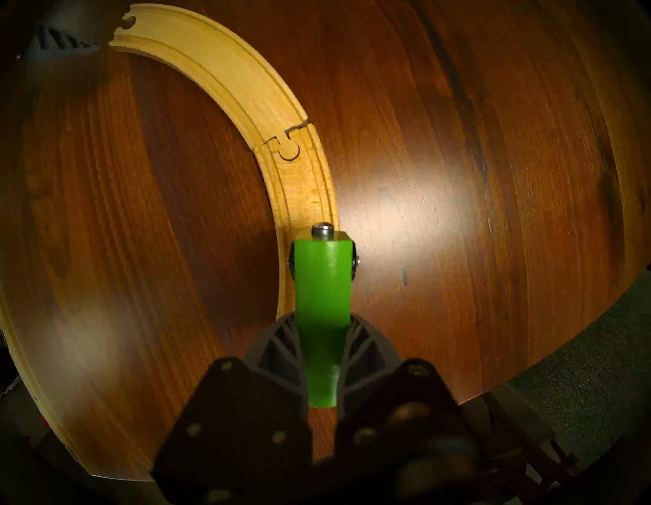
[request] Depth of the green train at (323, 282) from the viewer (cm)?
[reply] around 9.7 centimetres
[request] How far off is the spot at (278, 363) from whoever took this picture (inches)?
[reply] around 3.4 inches
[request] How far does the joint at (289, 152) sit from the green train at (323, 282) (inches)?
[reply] around 3.5 inches
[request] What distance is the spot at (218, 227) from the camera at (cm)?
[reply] around 16.1 centimetres
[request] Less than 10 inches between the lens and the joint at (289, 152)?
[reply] yes
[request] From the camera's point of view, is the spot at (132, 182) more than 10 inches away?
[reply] no
